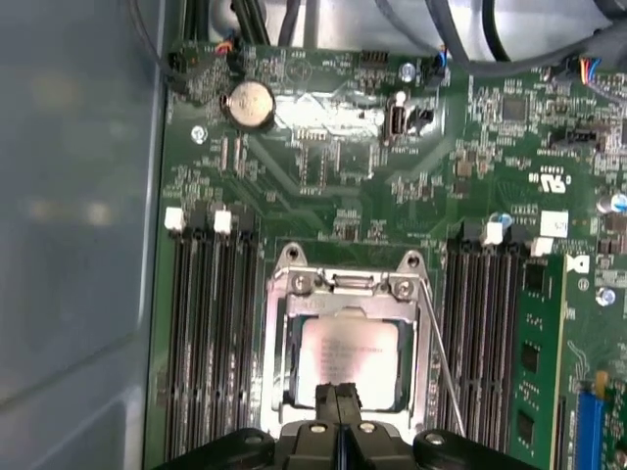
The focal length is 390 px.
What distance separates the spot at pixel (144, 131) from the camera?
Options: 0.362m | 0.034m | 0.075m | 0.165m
0.165m

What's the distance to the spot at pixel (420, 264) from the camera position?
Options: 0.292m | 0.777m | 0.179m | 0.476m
0.179m

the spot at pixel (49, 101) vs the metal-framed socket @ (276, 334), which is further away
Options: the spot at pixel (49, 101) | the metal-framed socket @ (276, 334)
the metal-framed socket @ (276, 334)

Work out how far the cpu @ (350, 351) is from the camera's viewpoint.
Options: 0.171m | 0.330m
0.171m

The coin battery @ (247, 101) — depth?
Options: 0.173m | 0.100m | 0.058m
0.173m

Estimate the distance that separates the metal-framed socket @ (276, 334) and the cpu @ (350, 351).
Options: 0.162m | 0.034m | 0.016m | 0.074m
0.034m

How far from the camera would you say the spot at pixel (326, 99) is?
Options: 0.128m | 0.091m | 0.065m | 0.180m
0.180m

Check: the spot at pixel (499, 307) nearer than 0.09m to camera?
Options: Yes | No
No

